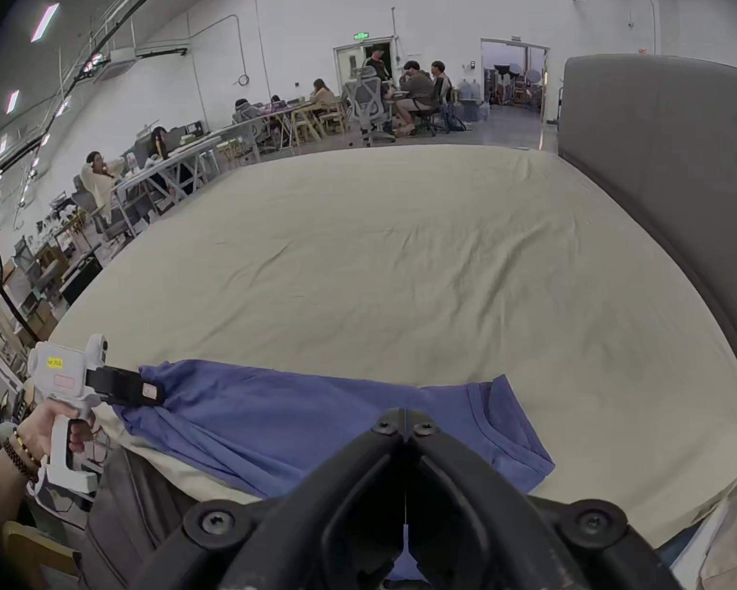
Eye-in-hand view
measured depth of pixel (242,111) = 375.8 cm
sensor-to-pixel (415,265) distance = 48.4 cm
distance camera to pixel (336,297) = 45.6 cm
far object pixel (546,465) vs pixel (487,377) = pixel (487,377)
